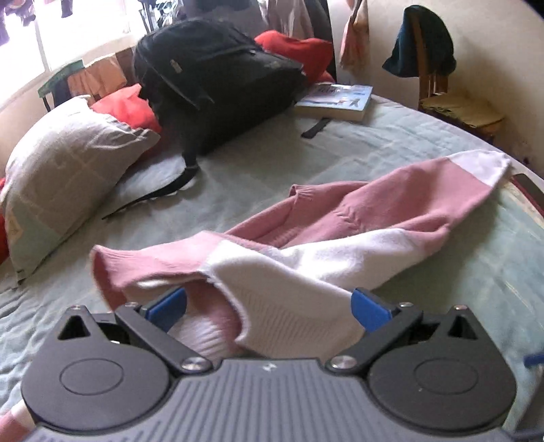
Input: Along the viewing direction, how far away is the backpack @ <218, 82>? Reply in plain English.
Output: I'd say 424mm.
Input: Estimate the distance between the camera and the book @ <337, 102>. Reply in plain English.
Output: Somewhere near 601mm.
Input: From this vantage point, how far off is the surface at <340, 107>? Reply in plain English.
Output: Its depth is about 568mm.
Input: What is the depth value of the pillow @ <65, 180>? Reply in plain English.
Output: Depth: 390mm.
